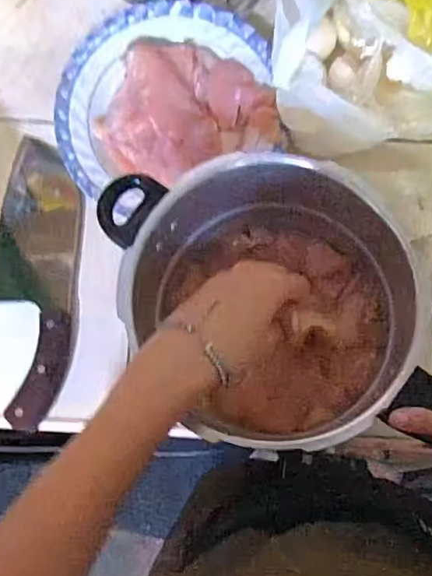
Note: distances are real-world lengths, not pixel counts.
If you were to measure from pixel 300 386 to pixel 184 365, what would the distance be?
18.2 cm

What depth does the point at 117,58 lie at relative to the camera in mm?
584

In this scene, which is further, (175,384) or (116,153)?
(116,153)

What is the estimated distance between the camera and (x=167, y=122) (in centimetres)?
55.3

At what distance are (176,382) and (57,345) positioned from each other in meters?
0.256

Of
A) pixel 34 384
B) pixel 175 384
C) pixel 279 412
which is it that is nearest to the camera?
pixel 175 384

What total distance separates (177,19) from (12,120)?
19.2 centimetres

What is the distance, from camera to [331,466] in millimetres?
467

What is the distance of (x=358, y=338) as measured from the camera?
1.540 ft

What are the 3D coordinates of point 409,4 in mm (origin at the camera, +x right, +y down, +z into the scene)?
(164, -229, 480)

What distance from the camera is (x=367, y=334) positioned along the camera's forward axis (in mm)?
469

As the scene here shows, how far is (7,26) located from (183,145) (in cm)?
21.9

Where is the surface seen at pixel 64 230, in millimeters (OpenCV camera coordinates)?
(-145, -48, 560)

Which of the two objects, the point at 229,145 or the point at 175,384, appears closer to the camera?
the point at 175,384

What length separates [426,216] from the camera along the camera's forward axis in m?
0.502

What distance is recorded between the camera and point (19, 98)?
60.5cm

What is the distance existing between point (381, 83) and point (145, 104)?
0.222 meters

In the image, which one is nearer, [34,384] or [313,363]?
[313,363]

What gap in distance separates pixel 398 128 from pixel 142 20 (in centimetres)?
27.7

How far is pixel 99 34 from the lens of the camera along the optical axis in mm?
578

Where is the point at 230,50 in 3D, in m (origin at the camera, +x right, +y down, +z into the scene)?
(0.019, -0.224, 0.578)

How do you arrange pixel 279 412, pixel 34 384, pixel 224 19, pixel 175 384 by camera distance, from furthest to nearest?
pixel 224 19, pixel 34 384, pixel 279 412, pixel 175 384

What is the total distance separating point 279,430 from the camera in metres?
0.449
